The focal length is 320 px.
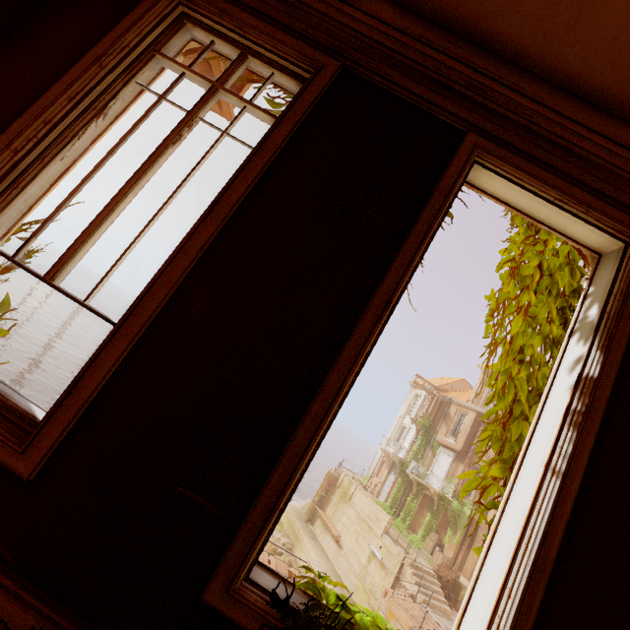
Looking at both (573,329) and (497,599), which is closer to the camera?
(497,599)

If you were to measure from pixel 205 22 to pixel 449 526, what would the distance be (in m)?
32.0

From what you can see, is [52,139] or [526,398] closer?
[52,139]

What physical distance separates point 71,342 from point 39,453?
7262 centimetres

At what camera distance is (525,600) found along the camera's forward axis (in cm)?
140

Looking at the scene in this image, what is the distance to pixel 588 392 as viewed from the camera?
5.36 ft

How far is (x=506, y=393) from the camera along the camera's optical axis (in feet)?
8.05

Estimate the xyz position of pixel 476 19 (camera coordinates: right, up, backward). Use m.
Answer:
(1.00, 1.82, -1.94)

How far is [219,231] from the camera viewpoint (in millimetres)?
1757

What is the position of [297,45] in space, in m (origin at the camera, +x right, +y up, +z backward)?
(-0.11, 1.74, -2.04)

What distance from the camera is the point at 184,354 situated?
1592 millimetres

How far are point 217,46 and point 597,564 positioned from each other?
3765 mm

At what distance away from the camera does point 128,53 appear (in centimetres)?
200

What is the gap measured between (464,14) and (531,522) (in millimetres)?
2890

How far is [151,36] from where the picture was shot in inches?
81.7

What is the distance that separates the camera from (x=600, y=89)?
1911mm

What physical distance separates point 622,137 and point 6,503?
384 centimetres

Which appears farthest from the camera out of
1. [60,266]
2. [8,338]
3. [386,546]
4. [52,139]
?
[8,338]

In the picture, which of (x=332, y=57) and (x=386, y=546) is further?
(x=386, y=546)

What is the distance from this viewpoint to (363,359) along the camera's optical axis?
5.32 feet

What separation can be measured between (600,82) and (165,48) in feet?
9.11

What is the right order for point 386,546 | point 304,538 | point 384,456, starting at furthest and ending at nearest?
point 384,456 > point 304,538 > point 386,546

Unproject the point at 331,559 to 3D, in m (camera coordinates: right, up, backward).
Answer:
(1.31, -19.77, -25.45)
